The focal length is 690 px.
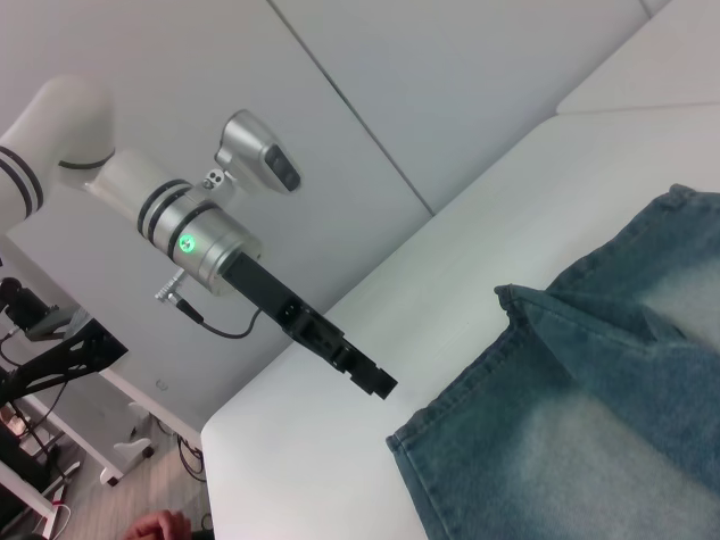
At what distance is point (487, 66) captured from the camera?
34.31 inches

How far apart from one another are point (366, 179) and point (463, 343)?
33.9 centimetres

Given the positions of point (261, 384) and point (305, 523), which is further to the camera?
point (261, 384)

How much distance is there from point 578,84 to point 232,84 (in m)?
0.45

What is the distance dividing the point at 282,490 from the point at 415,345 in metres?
0.17

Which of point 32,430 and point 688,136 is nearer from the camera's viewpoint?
point 688,136

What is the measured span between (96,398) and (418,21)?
7.995 feet

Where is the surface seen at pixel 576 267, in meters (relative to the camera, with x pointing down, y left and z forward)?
(-0.002, -0.168, 0.535)

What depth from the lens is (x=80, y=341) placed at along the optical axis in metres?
1.42

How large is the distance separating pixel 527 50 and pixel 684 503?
67.8cm

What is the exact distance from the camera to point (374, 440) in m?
0.56

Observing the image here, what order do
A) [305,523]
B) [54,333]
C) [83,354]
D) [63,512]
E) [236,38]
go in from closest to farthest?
[305,523], [236,38], [83,354], [54,333], [63,512]

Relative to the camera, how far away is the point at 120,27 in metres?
0.74

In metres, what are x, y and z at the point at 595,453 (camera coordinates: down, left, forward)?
(0.104, -0.134, 0.394)

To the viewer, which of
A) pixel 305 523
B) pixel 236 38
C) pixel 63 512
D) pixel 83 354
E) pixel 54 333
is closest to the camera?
pixel 305 523

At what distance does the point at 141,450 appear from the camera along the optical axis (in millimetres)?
2773

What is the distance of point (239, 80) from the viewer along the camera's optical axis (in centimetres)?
79.0

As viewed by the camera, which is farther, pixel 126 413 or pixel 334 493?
pixel 126 413

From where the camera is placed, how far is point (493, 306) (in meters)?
0.60

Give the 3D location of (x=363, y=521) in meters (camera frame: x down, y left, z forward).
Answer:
(0.177, -0.002, 0.486)

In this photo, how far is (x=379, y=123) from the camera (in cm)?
84.9

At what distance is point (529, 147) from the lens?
0.85m

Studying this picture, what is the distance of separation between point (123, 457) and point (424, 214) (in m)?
2.27
